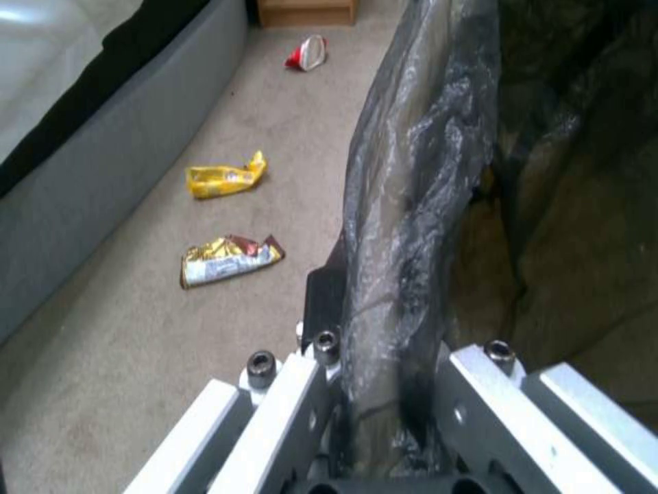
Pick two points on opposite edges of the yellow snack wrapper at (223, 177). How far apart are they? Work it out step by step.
Physical size: about 18.7 cm
Edge pixels: (187, 186), (266, 167)
Size in the image = sqrt((266 - 187)^2 + (186 - 167)^2) = 81 px
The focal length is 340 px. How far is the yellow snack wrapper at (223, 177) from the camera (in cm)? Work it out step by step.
Distance = focal length * physical size / size in the image = 340 * 18.7 / 81 = 78.5 cm
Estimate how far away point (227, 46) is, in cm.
111.0
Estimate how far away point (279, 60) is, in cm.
121.0
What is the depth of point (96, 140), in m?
0.669
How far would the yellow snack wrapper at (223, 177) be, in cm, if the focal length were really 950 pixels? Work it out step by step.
Distance = focal length * physical size / size in the image = 950 * 18.7 / 81 = 219.3 cm
